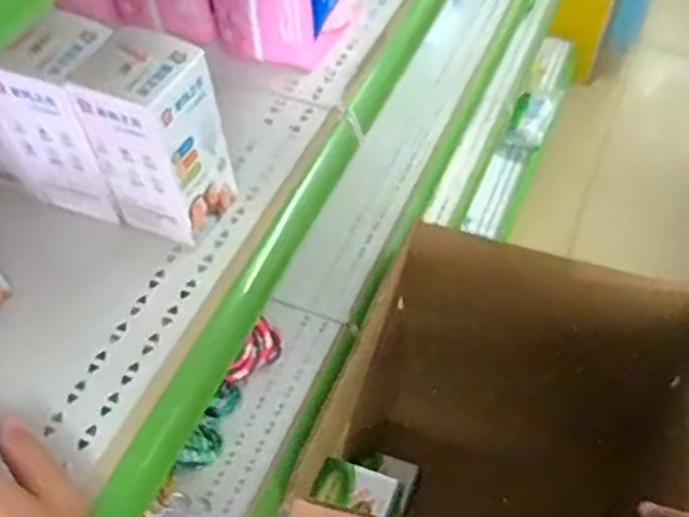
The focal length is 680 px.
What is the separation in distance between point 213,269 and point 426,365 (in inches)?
32.00

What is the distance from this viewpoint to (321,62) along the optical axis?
0.65 m

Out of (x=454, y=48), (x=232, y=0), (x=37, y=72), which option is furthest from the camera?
(x=454, y=48)

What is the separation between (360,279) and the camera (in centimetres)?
90.3

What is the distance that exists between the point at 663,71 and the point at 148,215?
2.26m

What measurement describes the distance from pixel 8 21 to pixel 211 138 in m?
0.25

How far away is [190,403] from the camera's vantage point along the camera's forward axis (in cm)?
46.0

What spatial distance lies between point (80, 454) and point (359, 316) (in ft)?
1.62

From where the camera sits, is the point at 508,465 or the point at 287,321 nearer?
the point at 287,321

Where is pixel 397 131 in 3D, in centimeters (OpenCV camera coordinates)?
(8.6, -18.5, 108.9)

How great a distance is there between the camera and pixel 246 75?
0.63 metres

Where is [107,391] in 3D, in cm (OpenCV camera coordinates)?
(-15.1, 8.8, 44.3)

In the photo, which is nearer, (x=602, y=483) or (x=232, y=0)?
(x=232, y=0)

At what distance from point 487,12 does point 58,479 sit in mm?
1082

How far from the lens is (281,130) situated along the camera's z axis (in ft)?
1.96

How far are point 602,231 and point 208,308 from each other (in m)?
2.24

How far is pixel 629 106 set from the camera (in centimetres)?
239.0

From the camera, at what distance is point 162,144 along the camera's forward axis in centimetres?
44.9

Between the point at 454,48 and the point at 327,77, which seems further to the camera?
the point at 454,48

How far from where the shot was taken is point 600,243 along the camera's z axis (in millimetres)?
2475

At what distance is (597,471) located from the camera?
1.18m

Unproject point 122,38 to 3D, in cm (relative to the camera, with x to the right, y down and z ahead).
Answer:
(-13.5, -13.1, 46.3)

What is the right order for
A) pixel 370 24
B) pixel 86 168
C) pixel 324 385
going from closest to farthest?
pixel 86 168, pixel 370 24, pixel 324 385
